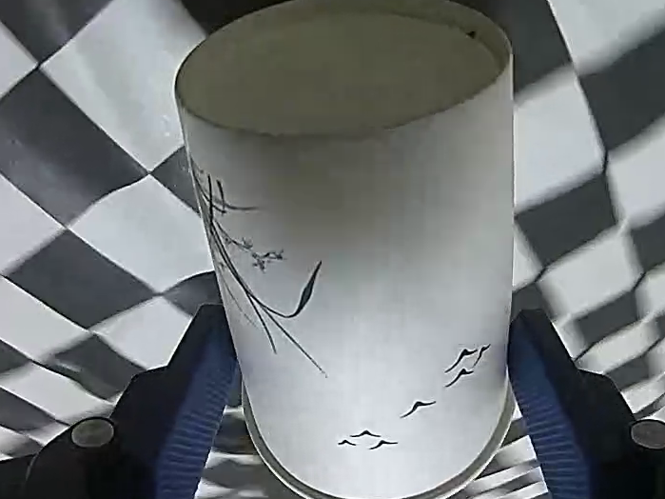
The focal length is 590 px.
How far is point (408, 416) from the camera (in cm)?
10.3
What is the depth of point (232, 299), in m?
0.100
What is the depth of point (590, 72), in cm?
16.2
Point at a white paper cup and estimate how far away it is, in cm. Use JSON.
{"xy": [345, 125], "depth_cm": 7.7}
